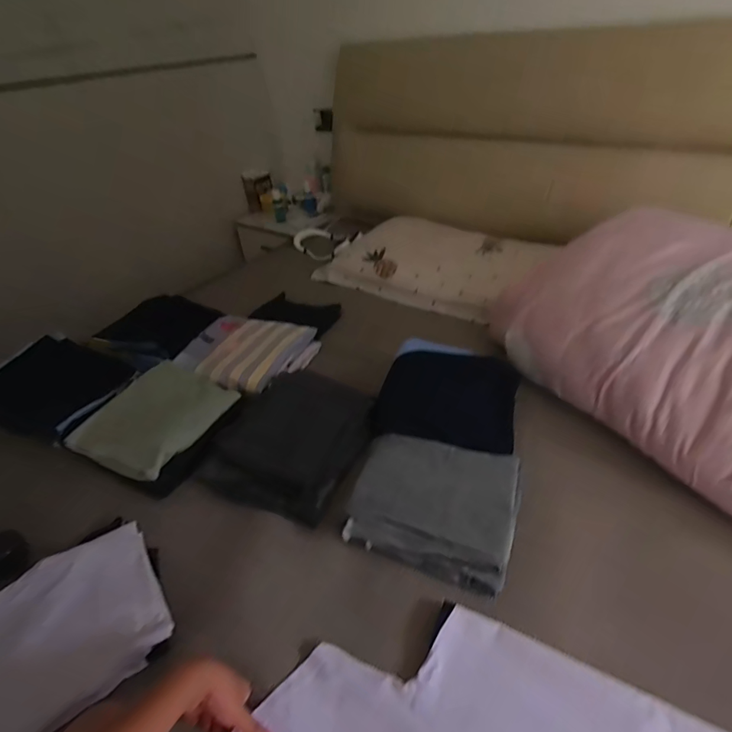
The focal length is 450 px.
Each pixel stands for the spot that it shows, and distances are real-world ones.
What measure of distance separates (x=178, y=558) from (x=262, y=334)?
0.549 metres

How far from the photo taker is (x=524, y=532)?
2.267 ft

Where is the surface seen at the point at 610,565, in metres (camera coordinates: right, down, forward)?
(0.350, 0.286, 0.640)

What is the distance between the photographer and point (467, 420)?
3.380 feet

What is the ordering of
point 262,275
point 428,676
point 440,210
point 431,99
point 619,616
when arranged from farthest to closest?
point 440,210 → point 431,99 → point 262,275 → point 619,616 → point 428,676

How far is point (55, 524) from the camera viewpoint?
91.2 cm

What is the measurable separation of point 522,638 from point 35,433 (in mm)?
1113

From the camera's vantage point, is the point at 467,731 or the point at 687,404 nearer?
the point at 467,731

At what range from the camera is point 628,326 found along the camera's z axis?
802mm

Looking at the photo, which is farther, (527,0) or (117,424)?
(527,0)

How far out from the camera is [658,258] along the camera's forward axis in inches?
34.07

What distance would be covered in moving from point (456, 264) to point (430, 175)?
1.980ft

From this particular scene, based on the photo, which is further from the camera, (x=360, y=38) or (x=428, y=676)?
(x=360, y=38)

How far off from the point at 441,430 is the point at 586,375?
1.091 ft

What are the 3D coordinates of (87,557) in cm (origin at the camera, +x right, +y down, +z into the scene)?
(-42.7, 29.4, 68.6)

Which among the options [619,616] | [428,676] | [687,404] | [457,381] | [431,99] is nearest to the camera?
[428,676]

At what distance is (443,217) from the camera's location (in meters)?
1.822

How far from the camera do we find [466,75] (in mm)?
1604

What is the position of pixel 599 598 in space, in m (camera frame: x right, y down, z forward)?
(0.326, 0.323, 0.623)

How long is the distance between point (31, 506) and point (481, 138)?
179.6 centimetres

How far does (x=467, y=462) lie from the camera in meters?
0.771

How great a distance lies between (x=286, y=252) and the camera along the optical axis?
5.261ft

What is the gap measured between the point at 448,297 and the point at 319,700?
977 millimetres
